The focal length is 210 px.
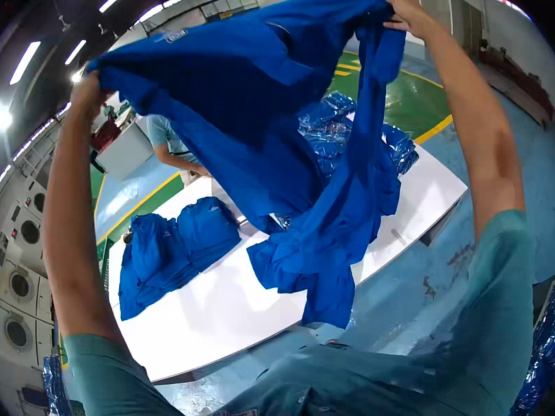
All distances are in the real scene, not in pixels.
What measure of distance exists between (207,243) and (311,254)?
504mm

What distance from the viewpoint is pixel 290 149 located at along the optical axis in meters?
0.645

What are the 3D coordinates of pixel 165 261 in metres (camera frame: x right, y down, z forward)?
(-0.539, 0.245, 0.893)

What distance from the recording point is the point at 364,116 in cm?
44.0

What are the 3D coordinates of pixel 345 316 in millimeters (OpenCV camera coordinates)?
(294, 457, 790)

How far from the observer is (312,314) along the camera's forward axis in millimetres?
825

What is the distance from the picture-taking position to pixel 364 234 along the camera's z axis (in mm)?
676

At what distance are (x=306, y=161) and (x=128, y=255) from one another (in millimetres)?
1135

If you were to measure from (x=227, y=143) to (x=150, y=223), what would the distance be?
71.9 centimetres

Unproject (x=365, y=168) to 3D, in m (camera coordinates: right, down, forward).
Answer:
(0.247, -0.114, 0.555)

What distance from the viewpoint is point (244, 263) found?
99.7 cm

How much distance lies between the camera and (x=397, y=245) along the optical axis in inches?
32.77

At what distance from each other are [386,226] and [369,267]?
0.225m

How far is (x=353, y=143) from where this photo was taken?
51.5 cm

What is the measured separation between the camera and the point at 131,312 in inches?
40.75

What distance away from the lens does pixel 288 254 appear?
0.828 metres
